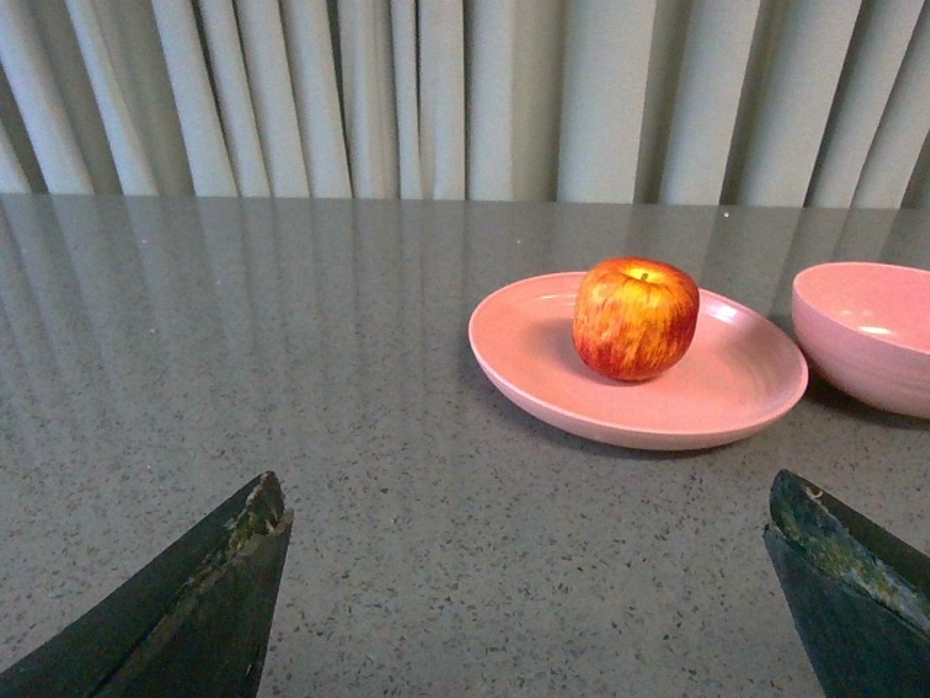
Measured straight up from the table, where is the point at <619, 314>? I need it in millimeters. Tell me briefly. It's 54mm up.
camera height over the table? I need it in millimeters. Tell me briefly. It's 184mm up.
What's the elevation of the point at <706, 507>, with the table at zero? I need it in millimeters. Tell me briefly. Its height is 0mm.
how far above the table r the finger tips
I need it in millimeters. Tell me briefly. The drop is 116mm.
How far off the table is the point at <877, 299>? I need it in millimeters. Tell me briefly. Its height is 32mm.
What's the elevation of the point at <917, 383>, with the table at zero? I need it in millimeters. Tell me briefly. It's 35mm up.
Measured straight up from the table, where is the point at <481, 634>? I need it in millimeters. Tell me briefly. Its height is 0mm.
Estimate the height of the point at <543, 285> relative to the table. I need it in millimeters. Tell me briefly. Its height is 25mm.
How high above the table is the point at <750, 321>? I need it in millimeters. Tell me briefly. It's 24mm up.
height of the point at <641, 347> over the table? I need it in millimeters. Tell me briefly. It's 36mm up.
